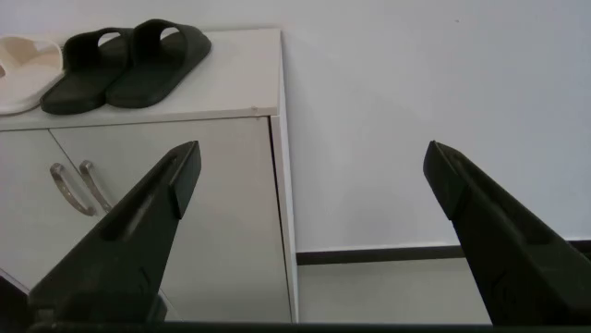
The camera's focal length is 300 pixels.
Along the camera's viewing axis, the spot at (x=150, y=161) is 44.4 cm out.
